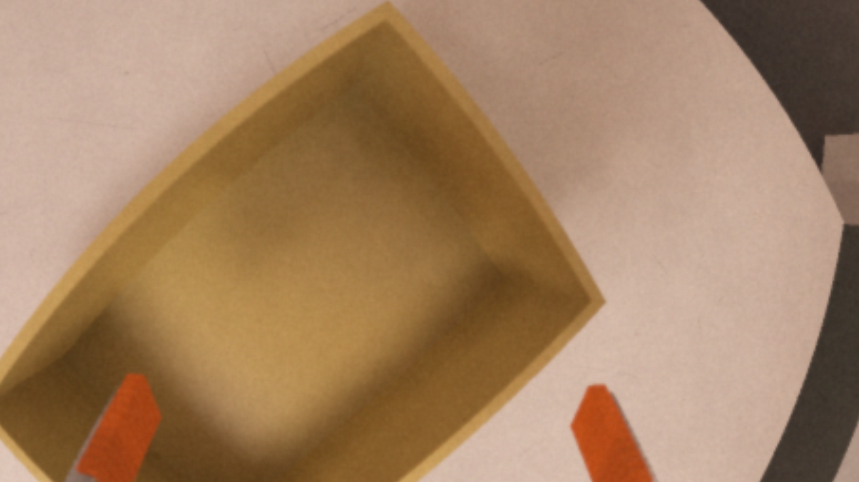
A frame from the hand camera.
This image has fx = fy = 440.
Prompt: Left/right offset of the bin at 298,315 with respect to the end effector?
A. 3 centimeters to the right B. 3 centimeters to the left
Response: B.

Prompt: Left/right offset of the point at 211,448 with respect to the end effector?
A. 6 centimeters to the left B. 6 centimeters to the right
Response: A.

Prompt: Along the approach axis only, how far from the fingertips to the bin?
A. 6 centimeters B. 2 centimeters C. 3 centimeters
Response: A.

Prompt: What advance is still needed to bring the fingertips level with the point at 211,448?
A. 2 centimeters B. 7 centimeters C. 1 centimeter D. 3 centimeters
Response: D.

